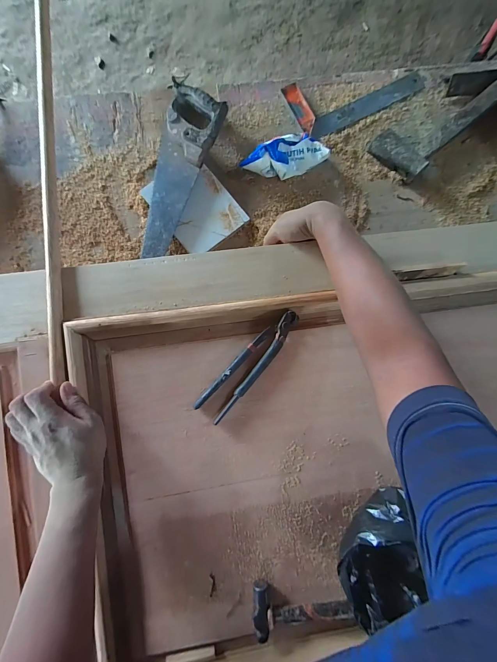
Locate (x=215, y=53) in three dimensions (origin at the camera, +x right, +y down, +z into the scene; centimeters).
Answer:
(-17.9, -152.6, 154.0)

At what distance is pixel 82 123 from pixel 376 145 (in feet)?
1.98

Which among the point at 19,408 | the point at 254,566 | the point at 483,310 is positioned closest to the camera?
the point at 19,408

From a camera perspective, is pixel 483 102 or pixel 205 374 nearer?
pixel 205 374

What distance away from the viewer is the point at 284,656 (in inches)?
17.58

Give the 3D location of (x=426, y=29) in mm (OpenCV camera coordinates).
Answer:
(1069, -1816, 1688)

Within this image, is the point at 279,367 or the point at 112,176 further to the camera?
the point at 112,176

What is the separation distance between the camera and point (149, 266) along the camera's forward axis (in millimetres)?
454

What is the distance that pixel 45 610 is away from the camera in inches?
11.81

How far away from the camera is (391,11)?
166.0cm

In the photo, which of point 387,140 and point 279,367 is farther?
point 387,140

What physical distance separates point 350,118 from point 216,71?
4.529ft

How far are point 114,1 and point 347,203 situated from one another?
199.7 centimetres

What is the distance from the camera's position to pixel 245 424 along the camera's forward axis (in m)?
0.46

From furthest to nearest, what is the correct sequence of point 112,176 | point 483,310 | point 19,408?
point 112,176 > point 483,310 > point 19,408

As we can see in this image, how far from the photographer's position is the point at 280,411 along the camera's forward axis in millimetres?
466

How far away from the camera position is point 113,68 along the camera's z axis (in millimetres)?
1492

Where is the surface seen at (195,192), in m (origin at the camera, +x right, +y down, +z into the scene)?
(-0.101, -0.267, 0.538)

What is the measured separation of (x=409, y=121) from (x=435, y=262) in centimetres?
35.2

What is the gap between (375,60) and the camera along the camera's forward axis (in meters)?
1.59

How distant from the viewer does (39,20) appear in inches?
18.16

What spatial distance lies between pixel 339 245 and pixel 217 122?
0.36 meters

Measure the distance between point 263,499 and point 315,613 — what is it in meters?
0.19
